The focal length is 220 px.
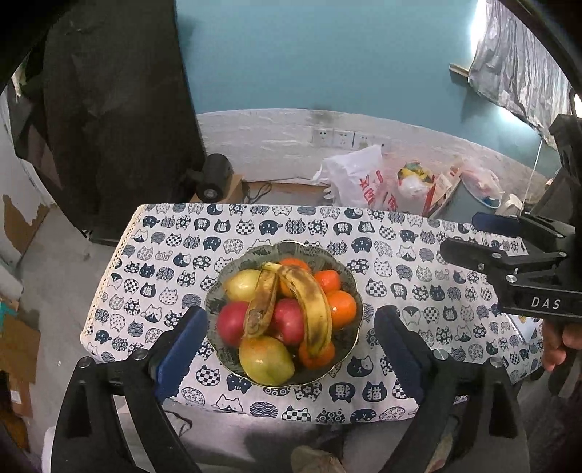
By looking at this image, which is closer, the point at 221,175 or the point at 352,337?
the point at 352,337

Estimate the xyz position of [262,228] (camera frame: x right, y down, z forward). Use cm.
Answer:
(-5.7, -3.5, 46.0)

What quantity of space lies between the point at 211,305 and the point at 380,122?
33.77 inches

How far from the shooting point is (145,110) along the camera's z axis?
1.609ft

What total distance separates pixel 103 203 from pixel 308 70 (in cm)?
83.9

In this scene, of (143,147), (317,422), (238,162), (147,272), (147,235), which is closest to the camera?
(317,422)

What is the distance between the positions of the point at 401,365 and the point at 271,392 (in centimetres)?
26.0

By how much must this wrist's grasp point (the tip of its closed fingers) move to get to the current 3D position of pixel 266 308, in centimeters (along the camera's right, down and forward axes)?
(-3.0, 4.5, 14.3)

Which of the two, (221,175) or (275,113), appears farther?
(221,175)

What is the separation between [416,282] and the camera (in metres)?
0.380

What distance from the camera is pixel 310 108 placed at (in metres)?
0.738

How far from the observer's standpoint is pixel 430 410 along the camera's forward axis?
4.5cm

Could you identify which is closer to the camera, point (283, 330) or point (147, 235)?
point (283, 330)

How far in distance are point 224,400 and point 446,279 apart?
0.469 metres

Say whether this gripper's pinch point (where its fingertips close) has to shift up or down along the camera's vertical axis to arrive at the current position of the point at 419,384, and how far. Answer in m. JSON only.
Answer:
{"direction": "down", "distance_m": 0.017}

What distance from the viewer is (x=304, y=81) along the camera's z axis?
653mm

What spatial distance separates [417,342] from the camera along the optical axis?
0.078 m

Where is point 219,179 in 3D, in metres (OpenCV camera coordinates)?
(-0.289, -0.270, 0.855)

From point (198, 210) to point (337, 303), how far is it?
37.2 centimetres

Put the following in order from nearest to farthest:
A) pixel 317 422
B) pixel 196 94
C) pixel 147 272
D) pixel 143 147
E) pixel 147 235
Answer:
pixel 317 422
pixel 147 272
pixel 147 235
pixel 143 147
pixel 196 94

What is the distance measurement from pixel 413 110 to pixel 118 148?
3.363 ft

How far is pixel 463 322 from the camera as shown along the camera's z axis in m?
0.327

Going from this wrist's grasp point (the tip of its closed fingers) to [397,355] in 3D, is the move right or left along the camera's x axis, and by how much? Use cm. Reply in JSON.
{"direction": "right", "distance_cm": 4.9}

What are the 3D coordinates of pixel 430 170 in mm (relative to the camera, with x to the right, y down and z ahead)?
(649, -349, 843)

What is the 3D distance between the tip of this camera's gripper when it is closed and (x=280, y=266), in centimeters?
18.8

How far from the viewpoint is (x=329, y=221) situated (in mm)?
456

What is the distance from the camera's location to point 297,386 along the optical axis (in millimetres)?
278
